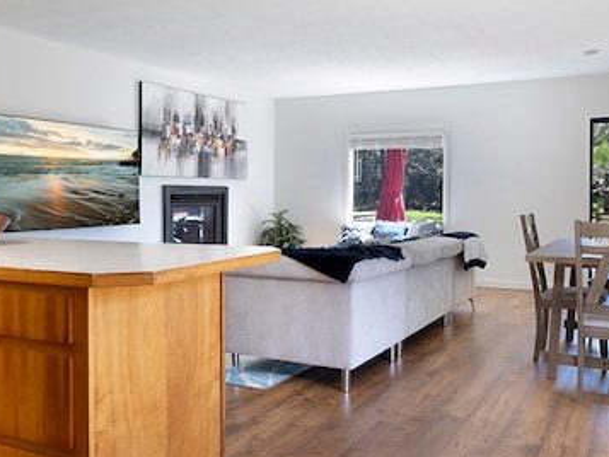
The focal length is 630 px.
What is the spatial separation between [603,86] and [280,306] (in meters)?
4.95

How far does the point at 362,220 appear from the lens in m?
8.26

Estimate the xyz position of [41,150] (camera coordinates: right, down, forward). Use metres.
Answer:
(-2.21, -0.66, 5.39)

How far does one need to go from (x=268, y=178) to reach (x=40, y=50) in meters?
3.78

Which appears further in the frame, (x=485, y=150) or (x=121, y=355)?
(x=485, y=150)

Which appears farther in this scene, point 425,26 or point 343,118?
point 343,118

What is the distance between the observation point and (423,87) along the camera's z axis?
761 cm

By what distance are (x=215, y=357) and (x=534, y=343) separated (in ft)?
9.69

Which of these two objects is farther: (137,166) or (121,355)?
(137,166)

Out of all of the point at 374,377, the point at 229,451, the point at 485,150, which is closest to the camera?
the point at 229,451

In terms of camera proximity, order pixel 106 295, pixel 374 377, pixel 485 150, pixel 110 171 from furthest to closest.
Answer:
pixel 485 150, pixel 110 171, pixel 374 377, pixel 106 295

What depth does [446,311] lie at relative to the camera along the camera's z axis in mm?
5016

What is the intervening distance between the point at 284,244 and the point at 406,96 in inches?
98.3

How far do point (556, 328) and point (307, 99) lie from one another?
5470 mm

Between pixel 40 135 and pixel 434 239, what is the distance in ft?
11.1

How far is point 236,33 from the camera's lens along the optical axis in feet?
16.8

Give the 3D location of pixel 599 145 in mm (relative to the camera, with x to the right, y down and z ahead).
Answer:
(3342, -937, 6918)

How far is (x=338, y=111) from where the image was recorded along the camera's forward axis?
27.1ft

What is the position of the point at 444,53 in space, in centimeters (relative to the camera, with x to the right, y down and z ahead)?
(130, -163, 571)

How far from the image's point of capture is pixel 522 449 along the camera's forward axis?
8.93ft

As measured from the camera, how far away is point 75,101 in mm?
5785

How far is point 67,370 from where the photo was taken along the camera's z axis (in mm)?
1779

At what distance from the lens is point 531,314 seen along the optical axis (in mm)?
5681
